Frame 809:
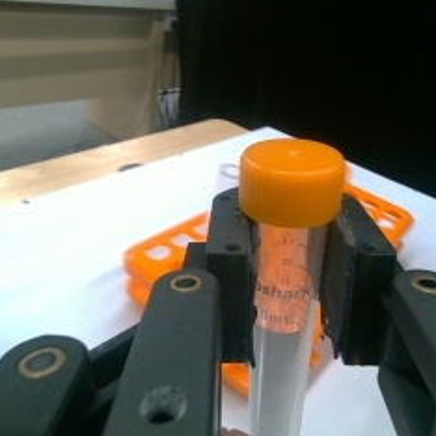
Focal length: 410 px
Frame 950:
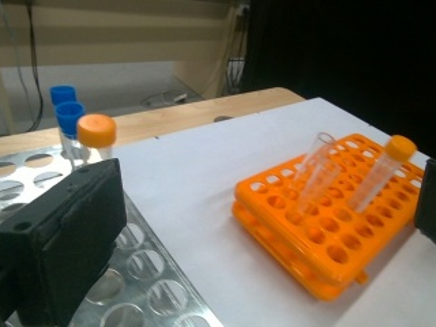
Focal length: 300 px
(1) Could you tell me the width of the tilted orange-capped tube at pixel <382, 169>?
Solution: 17 mm
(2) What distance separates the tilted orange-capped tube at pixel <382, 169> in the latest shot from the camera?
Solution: 243 mm
